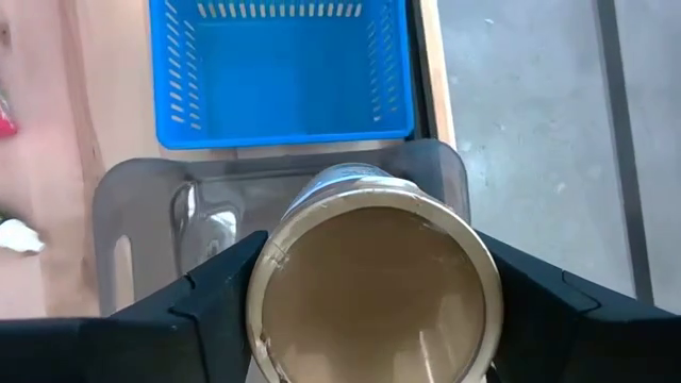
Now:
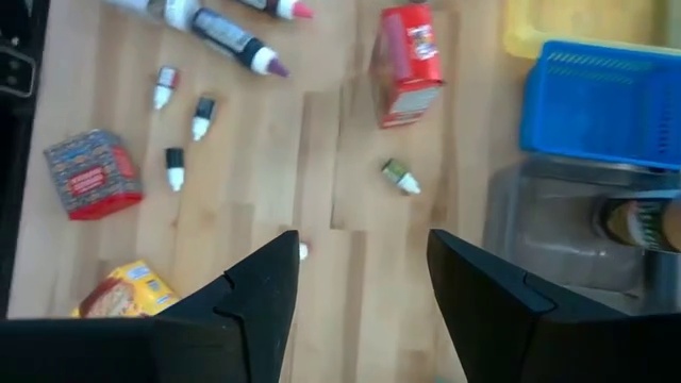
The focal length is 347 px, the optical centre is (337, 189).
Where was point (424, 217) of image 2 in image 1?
[73, 284]
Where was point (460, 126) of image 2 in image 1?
[101, 125]
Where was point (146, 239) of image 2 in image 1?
out of view
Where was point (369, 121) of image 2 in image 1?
out of view
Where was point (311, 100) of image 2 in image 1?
out of view
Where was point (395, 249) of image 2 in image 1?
hidden
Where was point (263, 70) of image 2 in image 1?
out of view
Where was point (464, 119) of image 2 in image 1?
[106, 114]
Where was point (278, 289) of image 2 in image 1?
on the gripper
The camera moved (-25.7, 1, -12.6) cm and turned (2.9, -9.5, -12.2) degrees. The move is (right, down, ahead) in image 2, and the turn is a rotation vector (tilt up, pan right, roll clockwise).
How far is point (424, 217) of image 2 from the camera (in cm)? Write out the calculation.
Same point in image 1: (73, 284)
Lens distortion: small
With the camera's turn undone = (73, 284) rotated by (-2.9, 9.5, 12.2) degrees = (138, 245)
Parallax in x = 138 - 424 = -286 px
Pixels from centre = 138 - 337 = -199 px
Depth = (focal length * move right - pixels from centre * move ahead) / parallax = (347 * (-25.7) - (-199) * (-12.6)) / (-286) = (-8917.9 - 2507.4) / (-286) = -11425.3 / (-286) = 39.9 cm
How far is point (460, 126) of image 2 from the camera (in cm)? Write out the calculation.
Same point in image 1: (101, 125)
Lens distortion: small
With the camera's turn undone = (101, 125) rotated by (-2.9, 9.5, 12.2) degrees = (193, 110)
Parallax in x = 193 - 460 = -267 px
Pixels from centre = 193 - 337 = -144 px
Depth = (focal length * move right - pixels from centre * move ahead) / parallax = (347 * (-25.7) - (-144) * (-12.6)) / (-267) = (-8917.9 - 1814.4) / (-267) = -10732.3 / (-267) = 40.2 cm
